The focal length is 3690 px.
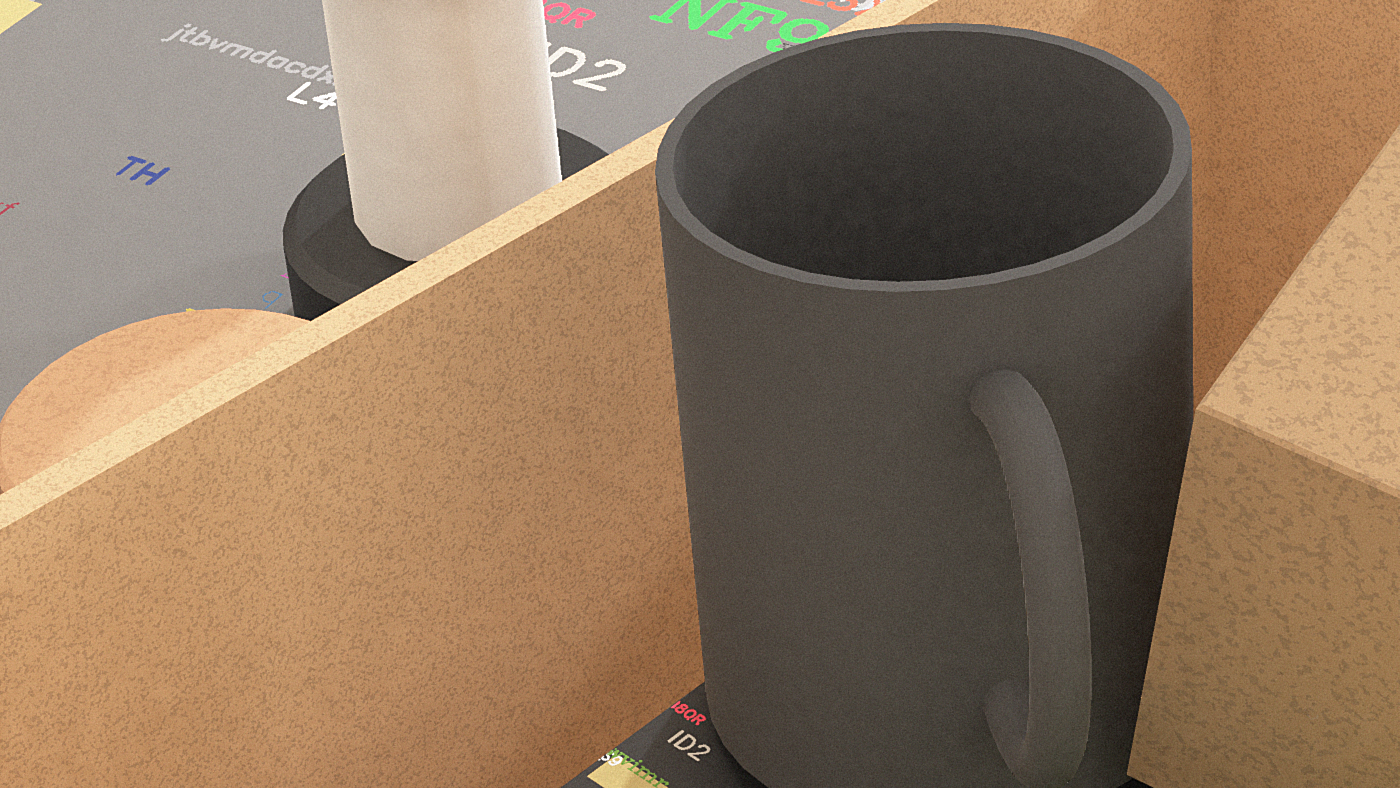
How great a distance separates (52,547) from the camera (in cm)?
64.1

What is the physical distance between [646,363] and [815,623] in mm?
116

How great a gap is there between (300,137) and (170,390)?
0.952 feet

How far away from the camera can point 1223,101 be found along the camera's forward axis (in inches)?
32.79

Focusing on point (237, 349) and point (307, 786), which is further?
point (237, 349)

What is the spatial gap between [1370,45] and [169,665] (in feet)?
0.968

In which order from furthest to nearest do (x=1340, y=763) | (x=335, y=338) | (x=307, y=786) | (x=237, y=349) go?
(x=237, y=349) > (x=307, y=786) > (x=335, y=338) > (x=1340, y=763)

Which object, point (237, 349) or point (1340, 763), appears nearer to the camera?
point (1340, 763)

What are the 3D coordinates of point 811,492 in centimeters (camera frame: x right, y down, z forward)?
(1.9, 1.6, 61.6)

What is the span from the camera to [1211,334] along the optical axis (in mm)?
873

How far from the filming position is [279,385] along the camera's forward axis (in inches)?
26.14

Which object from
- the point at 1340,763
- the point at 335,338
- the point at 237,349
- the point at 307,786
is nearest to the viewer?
the point at 1340,763

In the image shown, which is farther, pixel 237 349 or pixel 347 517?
pixel 237 349

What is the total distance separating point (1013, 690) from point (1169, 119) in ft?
0.331

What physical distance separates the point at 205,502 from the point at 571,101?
0.408m

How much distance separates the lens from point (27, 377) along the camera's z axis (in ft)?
3.157

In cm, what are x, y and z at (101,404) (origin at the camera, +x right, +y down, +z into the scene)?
(-12.4, 0.2, 76.5)

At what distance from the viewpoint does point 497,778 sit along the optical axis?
0.754 metres

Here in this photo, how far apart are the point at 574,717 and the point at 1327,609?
0.716 ft

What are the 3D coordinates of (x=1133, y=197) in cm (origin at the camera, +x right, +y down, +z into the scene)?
(7.7, -3.5, 65.3)

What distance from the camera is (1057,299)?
59.3 cm

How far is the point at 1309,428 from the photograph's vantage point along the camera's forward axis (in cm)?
57.2

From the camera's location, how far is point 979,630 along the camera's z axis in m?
0.624
